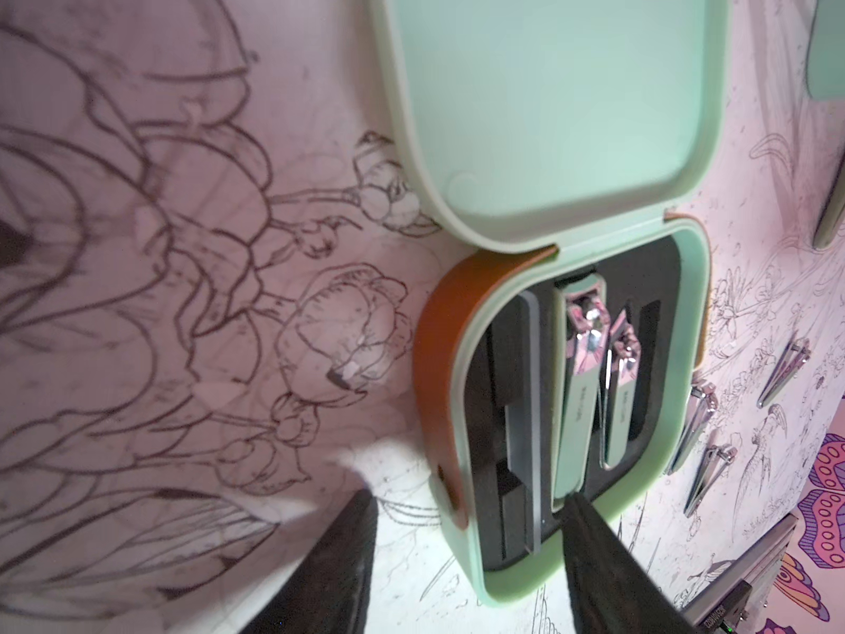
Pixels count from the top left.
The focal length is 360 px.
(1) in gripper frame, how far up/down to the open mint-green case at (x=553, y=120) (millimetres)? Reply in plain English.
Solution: The TCP, moving up or down in the gripper's frame to center on the open mint-green case at (x=553, y=120), needs to go 88 mm up.
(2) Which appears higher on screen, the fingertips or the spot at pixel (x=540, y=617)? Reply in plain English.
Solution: In the picture, the fingertips appear higher than the spot at pixel (x=540, y=617).
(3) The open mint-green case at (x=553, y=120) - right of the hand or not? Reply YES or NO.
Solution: YES
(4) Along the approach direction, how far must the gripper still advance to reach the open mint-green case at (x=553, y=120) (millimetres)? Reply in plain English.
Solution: The approach depth from the fingertips to the open mint-green case at (x=553, y=120) is about 25 mm.
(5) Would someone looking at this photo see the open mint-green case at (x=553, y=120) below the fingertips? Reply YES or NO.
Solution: NO.
